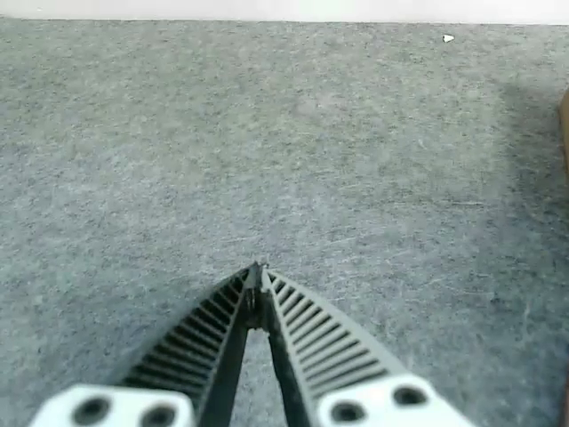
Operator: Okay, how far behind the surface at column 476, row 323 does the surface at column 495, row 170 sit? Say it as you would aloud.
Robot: Six centimetres.
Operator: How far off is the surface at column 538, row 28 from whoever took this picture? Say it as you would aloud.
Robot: Thirty-seven centimetres.
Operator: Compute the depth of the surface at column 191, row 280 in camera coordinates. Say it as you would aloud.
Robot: Twenty-two centimetres.
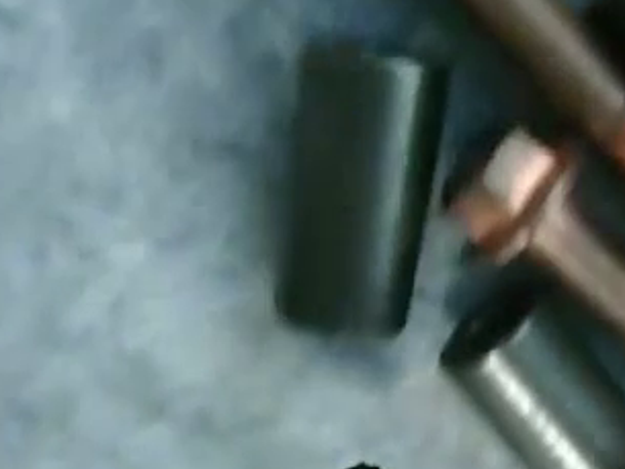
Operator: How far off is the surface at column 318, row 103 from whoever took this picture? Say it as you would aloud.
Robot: Eleven centimetres.
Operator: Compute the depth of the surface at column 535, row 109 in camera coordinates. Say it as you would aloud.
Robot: Twelve centimetres.
